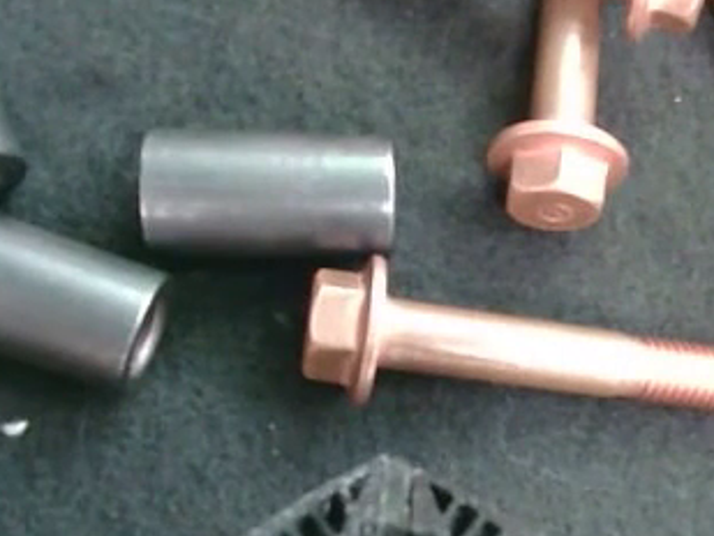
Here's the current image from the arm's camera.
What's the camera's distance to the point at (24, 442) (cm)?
approximately 15.1 cm

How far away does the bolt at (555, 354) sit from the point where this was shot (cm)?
approximately 15.1 cm

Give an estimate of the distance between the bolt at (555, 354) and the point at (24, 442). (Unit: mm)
approximately 77 mm

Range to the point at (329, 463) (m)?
approximately 0.153 m

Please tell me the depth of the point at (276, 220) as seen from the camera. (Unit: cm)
approximately 15.1 cm

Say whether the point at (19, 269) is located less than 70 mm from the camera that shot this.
no

